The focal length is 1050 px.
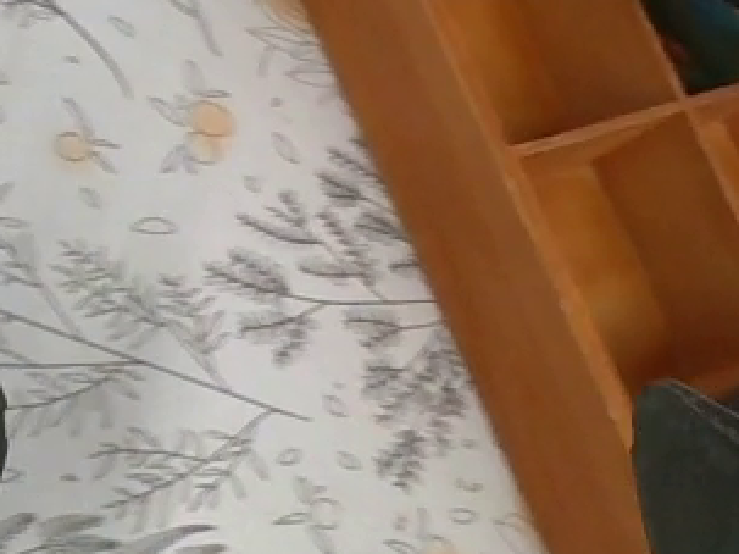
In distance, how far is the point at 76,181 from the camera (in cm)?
27.0

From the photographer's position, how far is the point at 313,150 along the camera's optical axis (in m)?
0.314

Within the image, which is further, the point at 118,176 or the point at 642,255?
the point at 642,255

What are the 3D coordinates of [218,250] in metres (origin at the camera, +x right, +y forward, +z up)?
(-0.042, 0.286, 0.007)

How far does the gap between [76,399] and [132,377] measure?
16 mm

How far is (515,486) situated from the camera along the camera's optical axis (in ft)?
1.032

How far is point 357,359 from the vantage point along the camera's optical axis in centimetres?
29.9

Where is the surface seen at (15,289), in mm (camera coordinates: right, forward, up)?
(-86, 252, -3)

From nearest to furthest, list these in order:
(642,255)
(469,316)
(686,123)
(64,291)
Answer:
(64,291), (469,316), (686,123), (642,255)

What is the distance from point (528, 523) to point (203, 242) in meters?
0.126

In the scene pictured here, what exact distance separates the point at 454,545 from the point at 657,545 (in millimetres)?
162

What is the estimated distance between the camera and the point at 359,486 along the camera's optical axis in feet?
0.939

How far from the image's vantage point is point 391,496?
29.1 cm

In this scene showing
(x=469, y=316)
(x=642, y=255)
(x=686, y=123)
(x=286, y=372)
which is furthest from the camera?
(x=642, y=255)

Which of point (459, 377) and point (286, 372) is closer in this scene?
point (286, 372)

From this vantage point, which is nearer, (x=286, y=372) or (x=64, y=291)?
(x=64, y=291)

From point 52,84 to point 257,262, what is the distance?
7.2cm

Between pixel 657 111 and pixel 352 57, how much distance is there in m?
0.097

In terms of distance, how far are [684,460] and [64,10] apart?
21.8 centimetres

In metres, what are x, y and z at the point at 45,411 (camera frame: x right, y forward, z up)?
(-0.077, 0.247, -0.032)

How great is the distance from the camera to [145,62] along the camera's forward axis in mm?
292

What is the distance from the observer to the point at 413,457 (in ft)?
0.981

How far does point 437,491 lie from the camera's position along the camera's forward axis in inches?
11.79
